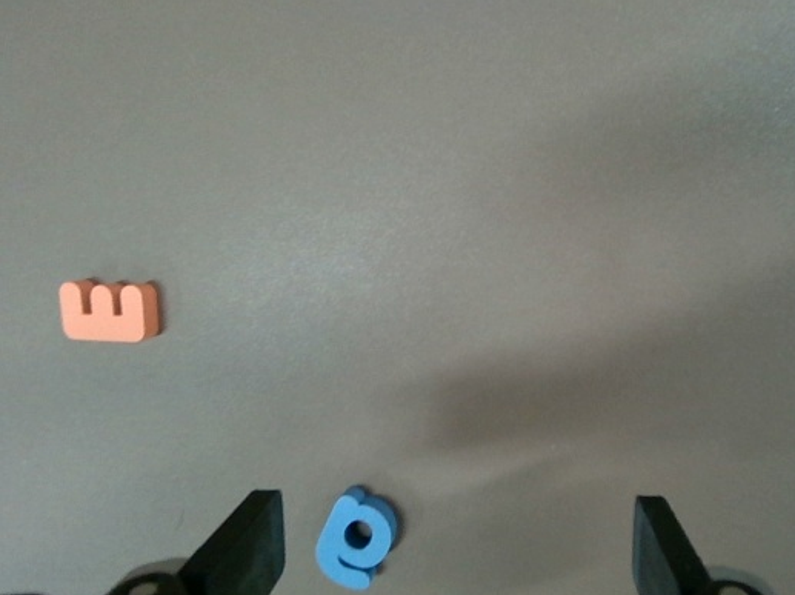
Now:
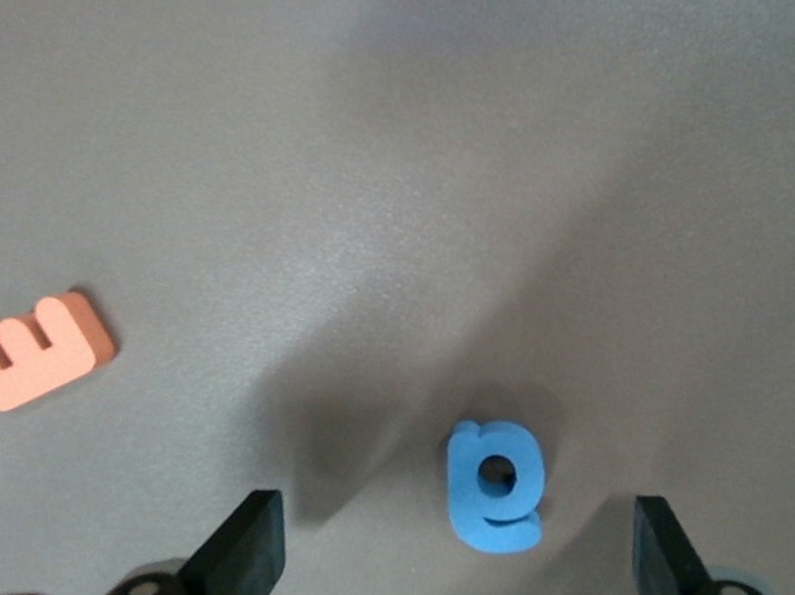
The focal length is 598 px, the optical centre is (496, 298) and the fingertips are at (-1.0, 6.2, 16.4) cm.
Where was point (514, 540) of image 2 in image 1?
[352, 580]
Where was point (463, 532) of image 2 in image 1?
[323, 563]
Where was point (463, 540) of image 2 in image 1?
[322, 569]
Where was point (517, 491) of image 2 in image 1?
[367, 550]
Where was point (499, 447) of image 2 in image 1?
[368, 517]
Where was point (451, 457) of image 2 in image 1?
[334, 510]
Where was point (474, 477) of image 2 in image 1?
[343, 529]
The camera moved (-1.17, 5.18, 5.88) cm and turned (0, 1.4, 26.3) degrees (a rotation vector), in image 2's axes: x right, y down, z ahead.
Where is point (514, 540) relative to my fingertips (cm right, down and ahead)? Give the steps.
In image 1: (352, 580)
Lens distortion: small
With the camera's turn undone = (352, 580) rotated by (0, -1.4, -26.3) degrees = (478, 619)
Parallax in y = 619 - 540 = 79 px
Pixels from centre = 619 - 298 = 321 px
Depth = (focal length × move down - pixels from centre × move ahead) / parallax = (598 × 5.18 - 321 × 5.88) / 79 = (3097.64 - 1887.48) / 79 = 1210.16 / 79 = 15.3 cm
Right of the camera = (x - centre x) × depth / focal length = (514 - 496) × 15.3 / 598 = 0.5 cm
Down from the camera = (y - centre y) × depth / focal length = (540 - 298) × 15.3 / 598 = 6.2 cm
Offset = (right, down, depth) - fingertips = (0.5, 6.2, 15.3) - (-1.0, 6.2, 16.4) = (1.5, 0.0, -1.1) cm
Would the fingertips close on that exact spot? yes
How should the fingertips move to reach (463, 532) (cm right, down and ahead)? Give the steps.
In image 1: (323, 563)
Lens distortion: small
With the camera's turn undone = (323, 563) rotated by (0, -1.4, -26.3) degrees = (444, 617)
Parallax in y = 617 - 532 = 85 px
Pixels from centre = 617 - 298 = 319 px
Depth = (focal length × move down - pixels from centre × move ahead) / parallax = (598 × 5.18 - 319 × 5.88) / 85 = (3097.64 - 1875.72) / 85 = 1221.92 / 85 = 14.4 cm
Right of the camera = (x - centre x) × depth / focal length = (463 - 496) × 14.4 / 598 = -0.8 cm
Down from the camera = (y - centre y) × depth / focal length = (532 - 298) × 14.4 / 598 = 5.6 cm
Offset = (right, down, depth) - fingertips = (-0.8, 5.6, 14.4) - (-1.0, 6.2, 16.4) = (0.2, -0.6, -2.0) cm
Would the fingertips close on that exact spot? yes
